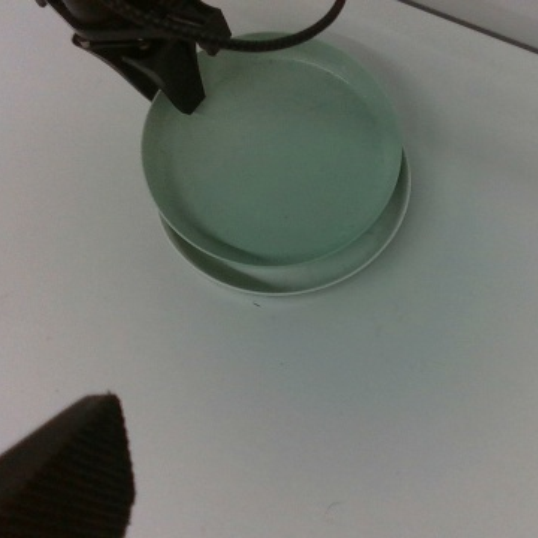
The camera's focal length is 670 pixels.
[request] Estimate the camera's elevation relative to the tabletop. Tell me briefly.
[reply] The camera is 43.4 cm above the tabletop.
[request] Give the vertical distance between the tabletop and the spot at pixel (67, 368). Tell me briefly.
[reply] Relative to the tabletop, the height of the spot at pixel (67, 368) is 0.0 cm.
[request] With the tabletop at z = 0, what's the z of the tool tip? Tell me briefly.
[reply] The tool tip's height over the tabletop is 31.2 cm.
